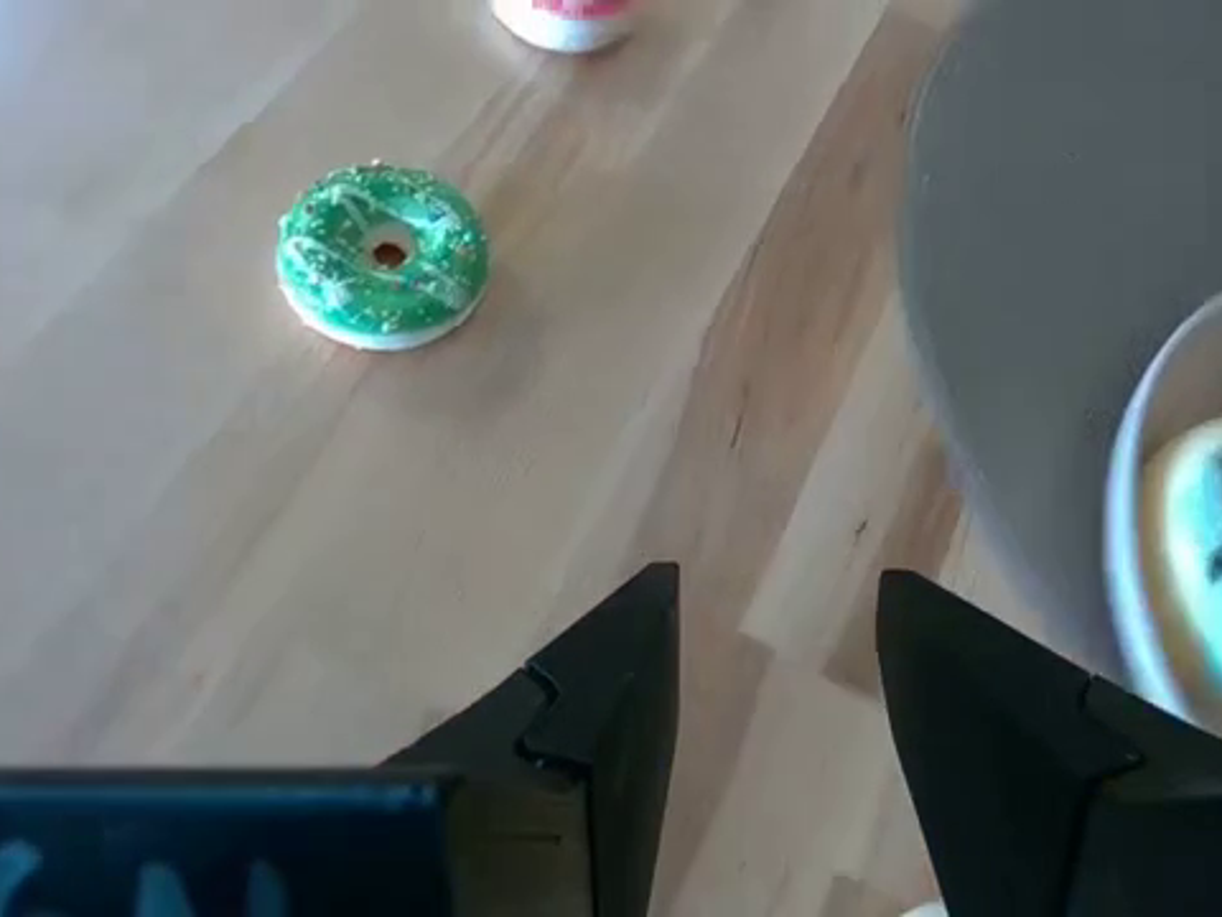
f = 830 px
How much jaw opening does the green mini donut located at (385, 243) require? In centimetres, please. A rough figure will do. 5 cm
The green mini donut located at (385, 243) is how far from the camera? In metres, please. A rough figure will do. 0.20 m
